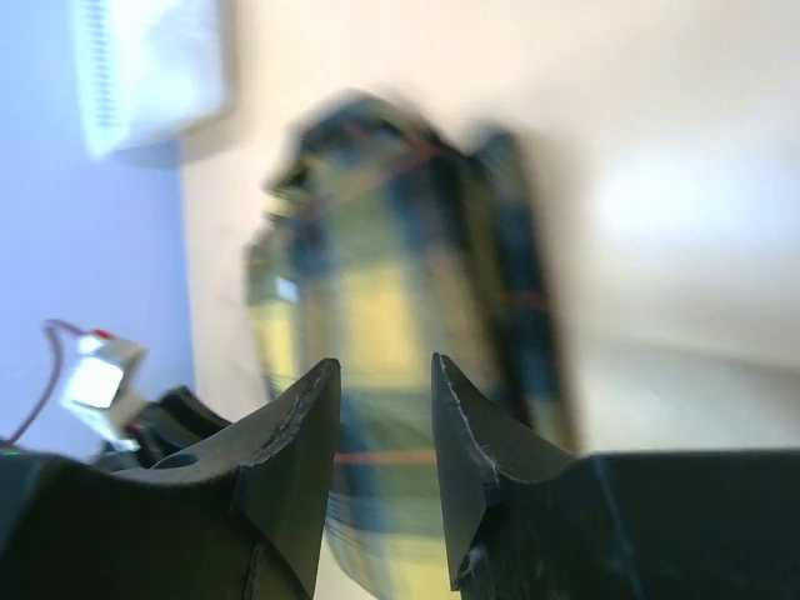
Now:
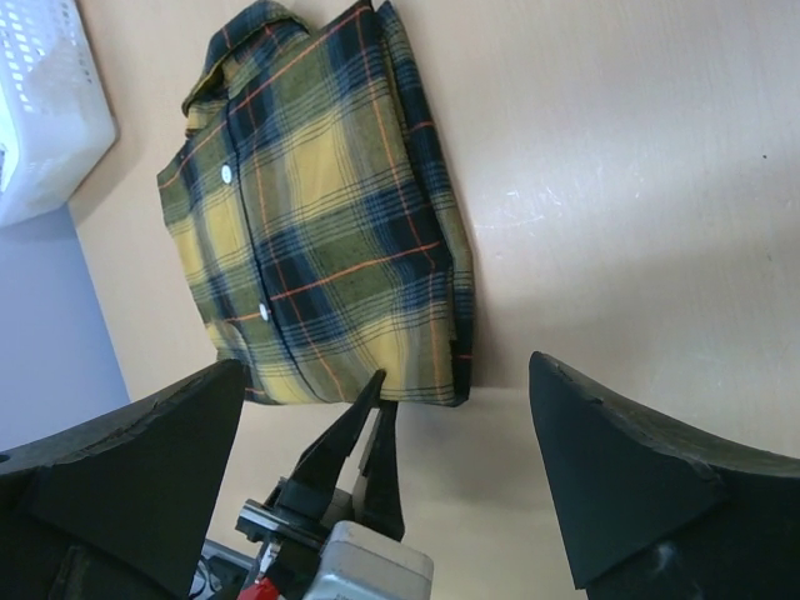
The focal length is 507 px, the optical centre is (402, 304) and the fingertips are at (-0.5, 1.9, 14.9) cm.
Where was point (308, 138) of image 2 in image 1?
[368, 289]
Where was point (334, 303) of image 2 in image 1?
[379, 488]
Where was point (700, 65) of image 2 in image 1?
out of view
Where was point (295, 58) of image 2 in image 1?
[361, 190]
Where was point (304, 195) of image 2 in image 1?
[358, 353]
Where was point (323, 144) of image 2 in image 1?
[383, 303]
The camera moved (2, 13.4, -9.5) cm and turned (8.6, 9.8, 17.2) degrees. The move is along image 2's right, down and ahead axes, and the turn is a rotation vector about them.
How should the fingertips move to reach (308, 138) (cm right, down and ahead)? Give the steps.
Same point in image 1: (368, 289)
Lens distortion: small
Corrected for the turn = (368, 289) rotated by (-8.6, -9.8, -17.2) degrees = (288, 390)
Disparity in y = 390 − 138 = 252 px
Pixels from centre = 390 − 304 = 86 px
Depth = (focal length × move down − pixels from centre × move ahead) ÷ disparity = (507 × 13.4 − 86 × (-9.5)) ÷ 252 = (6793.8 − (-817)) ÷ 252 = 7610.8 ÷ 252 = 30.2 cm
Right of the camera = (x − centre x) × depth ÷ focal length = (308 − 402) × 30.2 ÷ 507 = -5.6 cm
Down from the camera = (y − centre y) × depth ÷ focal length = (138 − 304) × 30.2 ÷ 507 = -9.9 cm
Offset = (right, down, depth) − fingertips = (-5.6, -9.9, 30.2) − (-0.5, 1.9, 14.9) = (-5.1, -11.8, 15.3) cm
Between the fingers? no
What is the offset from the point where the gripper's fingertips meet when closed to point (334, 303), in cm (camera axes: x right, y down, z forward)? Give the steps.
Same point in image 1: (379, 488)
Lens distortion: small
Corrected for the turn = (379, 488) rotated by (-8.6, -9.8, -17.2) degrees = (360, 594)
Disparity in y = 594 − 303 = 291 px
Pixels from centre = 594 − 304 = 290 px
Depth = (focal length × move down − pixels from centre × move ahead) ÷ disparity = (507 × 13.4 − 290 × (-9.5)) ÷ 291 = (6793.8 − (-2755)) ÷ 291 = 9548.8 ÷ 291 = 32.8 cm
Right of the camera = (x − centre x) × depth ÷ focal length = (334 − 402) × 32.8 ÷ 507 = -4.4 cm
Down from the camera = (y − centre y) × depth ÷ focal length = (303 − 304) × 32.8 ÷ 507 = -0.1 cm
Offset = (right, down, depth) − fingertips = (-4.4, -0.1, 32.8) − (-0.5, 1.9, 14.9) = (-3.9, -2.0, 17.9) cm
Between the fingers? no
